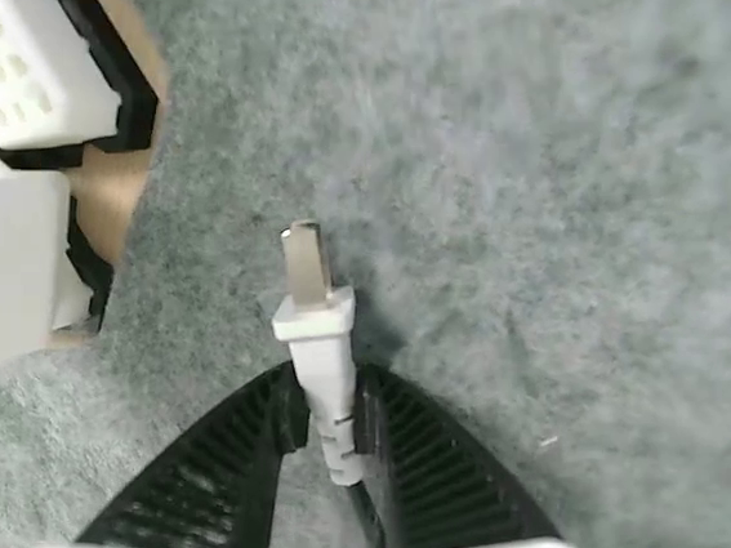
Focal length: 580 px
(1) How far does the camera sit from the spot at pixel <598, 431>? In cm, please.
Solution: roughly 11.5 centimetres
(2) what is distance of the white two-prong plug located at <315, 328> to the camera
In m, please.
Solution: roughly 0.115 metres
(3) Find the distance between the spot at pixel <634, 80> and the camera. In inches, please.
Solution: roughly 3.8 inches
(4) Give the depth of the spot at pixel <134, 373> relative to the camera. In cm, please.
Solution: roughly 17.9 centimetres
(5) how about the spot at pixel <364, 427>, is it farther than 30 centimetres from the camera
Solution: no
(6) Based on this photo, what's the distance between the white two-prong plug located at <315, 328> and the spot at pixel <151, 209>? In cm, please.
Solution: roughly 7.0 centimetres
